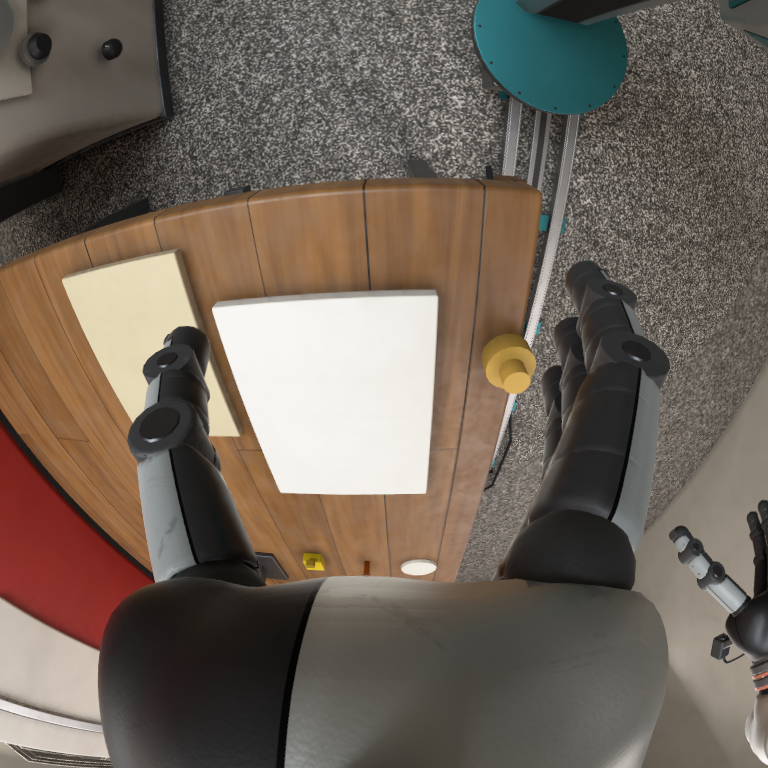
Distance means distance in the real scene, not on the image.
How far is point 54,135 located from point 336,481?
99.2cm

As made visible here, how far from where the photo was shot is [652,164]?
3.141 ft

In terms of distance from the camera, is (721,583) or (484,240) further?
(484,240)

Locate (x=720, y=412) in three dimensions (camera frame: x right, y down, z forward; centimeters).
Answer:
(219.8, 18.6, 176.5)

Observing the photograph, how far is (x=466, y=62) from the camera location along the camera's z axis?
0.825 meters

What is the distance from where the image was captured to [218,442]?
0.627 m

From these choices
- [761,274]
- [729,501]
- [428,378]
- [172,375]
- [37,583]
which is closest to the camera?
[172,375]

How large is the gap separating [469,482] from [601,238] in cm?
109.1

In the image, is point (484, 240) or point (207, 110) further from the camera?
point (207, 110)

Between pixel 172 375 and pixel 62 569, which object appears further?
pixel 62 569

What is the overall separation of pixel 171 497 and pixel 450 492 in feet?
2.269

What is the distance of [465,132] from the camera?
978 mm

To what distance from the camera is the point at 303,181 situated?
109.2cm

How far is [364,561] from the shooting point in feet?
3.063

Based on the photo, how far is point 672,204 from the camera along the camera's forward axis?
40.96 inches

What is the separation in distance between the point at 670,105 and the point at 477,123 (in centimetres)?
76.4

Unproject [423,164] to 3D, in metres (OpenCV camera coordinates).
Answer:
(0.112, -0.620, 0.938)

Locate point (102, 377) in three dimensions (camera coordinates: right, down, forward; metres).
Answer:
(-0.493, -0.011, 0.532)

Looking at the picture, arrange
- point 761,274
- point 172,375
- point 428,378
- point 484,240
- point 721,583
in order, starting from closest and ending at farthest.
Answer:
point 172,375 < point 721,583 < point 484,240 < point 428,378 < point 761,274

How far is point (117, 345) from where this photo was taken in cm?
46.8

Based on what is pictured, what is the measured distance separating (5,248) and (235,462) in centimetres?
186.3

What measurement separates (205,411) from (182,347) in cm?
2.9

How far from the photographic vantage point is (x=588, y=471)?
0.047 meters
